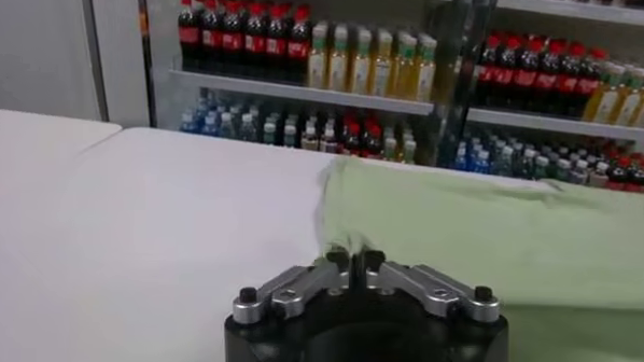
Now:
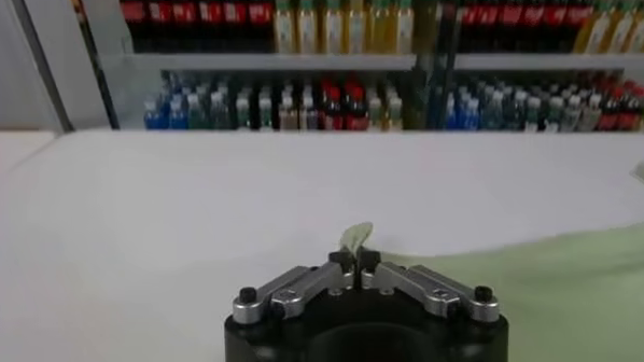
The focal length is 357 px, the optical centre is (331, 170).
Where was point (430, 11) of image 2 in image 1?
[450, 66]
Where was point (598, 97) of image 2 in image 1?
[605, 164]
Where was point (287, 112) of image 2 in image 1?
[308, 140]
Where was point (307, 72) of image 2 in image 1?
[332, 106]
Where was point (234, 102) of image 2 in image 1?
[262, 125]
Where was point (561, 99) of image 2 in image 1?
[569, 161]
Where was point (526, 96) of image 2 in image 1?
[535, 154]
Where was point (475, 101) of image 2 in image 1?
[485, 153]
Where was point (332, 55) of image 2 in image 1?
[356, 94]
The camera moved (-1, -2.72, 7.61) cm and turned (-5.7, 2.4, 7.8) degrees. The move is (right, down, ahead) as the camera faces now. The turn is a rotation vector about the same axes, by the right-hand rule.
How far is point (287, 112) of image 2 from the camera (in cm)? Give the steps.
Same point in image 1: (308, 140)
Lens distortion: small
Corrected for the turn = (308, 140) rotated by (5.7, -2.4, -7.8) degrees = (286, 108)
Parallax in y = 108 - 112 = -4 px, too small to triangulate
Estimated depth ~ 115.9 cm
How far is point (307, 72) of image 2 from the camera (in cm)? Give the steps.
Same point in image 1: (332, 106)
Lens distortion: small
Corrected for the turn = (332, 106) rotated by (5.7, -2.4, -7.8) degrees = (306, 70)
Parallax in y = 70 - 72 = -2 px, too small to triangulate
Estimated depth ~ 130.0 cm
